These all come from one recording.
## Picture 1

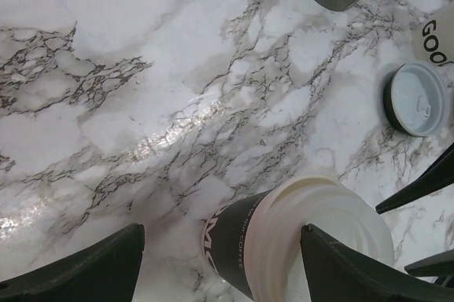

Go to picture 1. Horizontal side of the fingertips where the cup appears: right
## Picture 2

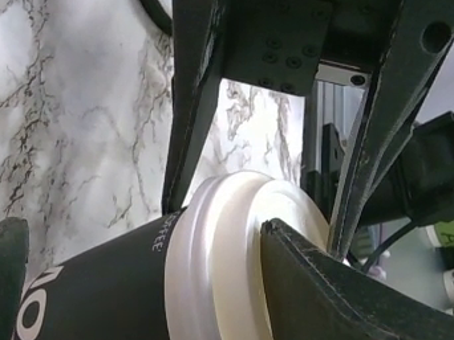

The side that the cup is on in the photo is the left.
